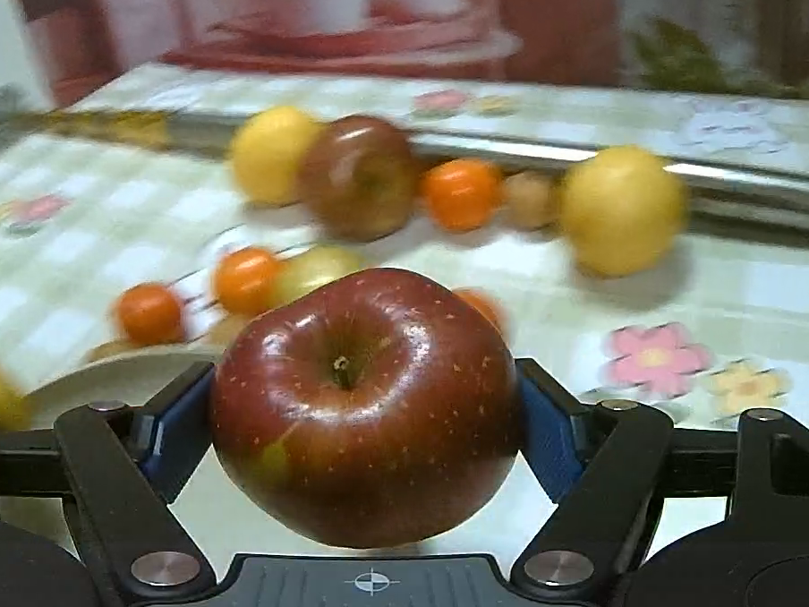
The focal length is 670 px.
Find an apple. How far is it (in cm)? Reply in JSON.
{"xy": [367, 404], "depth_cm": 11.1}
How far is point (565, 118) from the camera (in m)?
0.425
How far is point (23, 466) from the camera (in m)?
0.081
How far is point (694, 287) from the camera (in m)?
0.268
